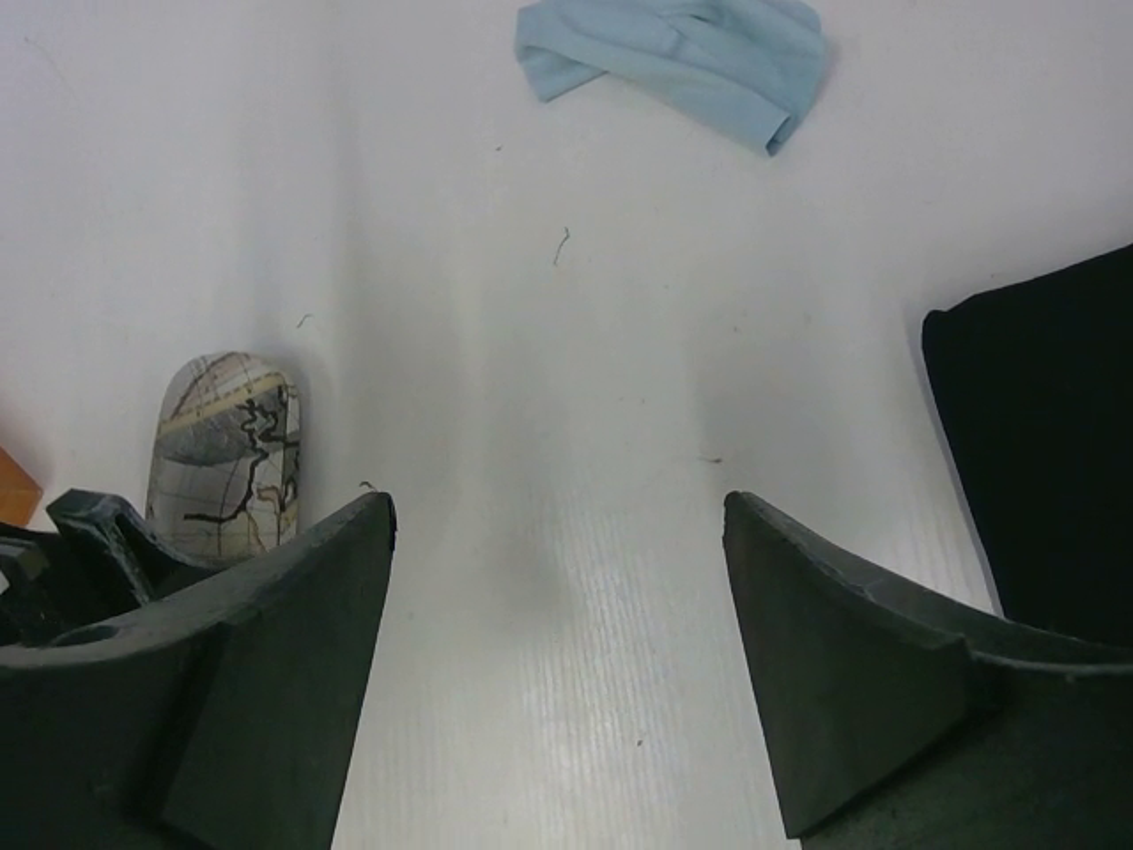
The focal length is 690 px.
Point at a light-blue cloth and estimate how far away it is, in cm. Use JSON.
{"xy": [737, 62], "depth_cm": 26.7}
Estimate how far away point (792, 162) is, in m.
0.262
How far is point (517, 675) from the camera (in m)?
0.274
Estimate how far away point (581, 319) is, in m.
0.284
